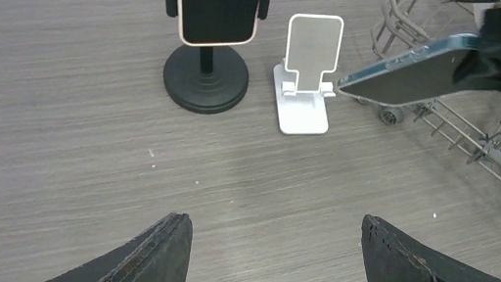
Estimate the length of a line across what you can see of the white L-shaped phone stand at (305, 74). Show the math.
True size ≈ 14.8 cm
Opposite edges: (298, 134), (313, 15)
Size in the image = √((313 - 298)² + (134 - 15)²) = 120 px
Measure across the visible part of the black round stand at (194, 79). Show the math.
True size ≈ 10.9 cm
Opposite edges: (163, 78), (248, 81)
Size in the image = √((248 - 163)² + (81 - 78)²) = 85 px
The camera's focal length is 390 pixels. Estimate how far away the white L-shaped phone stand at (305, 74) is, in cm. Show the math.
Depth = focal length · true size / size in the image = 390 · 14.8 / 120 = 48.1 cm
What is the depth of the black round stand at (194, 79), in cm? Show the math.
Depth = focal length · true size / size in the image = 390 · 10.9 / 85 = 50.0 cm
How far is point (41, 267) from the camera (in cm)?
39.7
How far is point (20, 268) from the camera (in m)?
0.393
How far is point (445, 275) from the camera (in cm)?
8.6
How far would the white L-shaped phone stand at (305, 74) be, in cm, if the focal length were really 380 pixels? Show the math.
Depth = focal length · true size / size in the image = 380 · 14.8 / 120 = 46.9 cm
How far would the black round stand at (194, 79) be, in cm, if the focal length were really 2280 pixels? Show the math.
Depth = focal length · true size / size in the image = 2280 · 10.9 / 85 = 292.4 cm
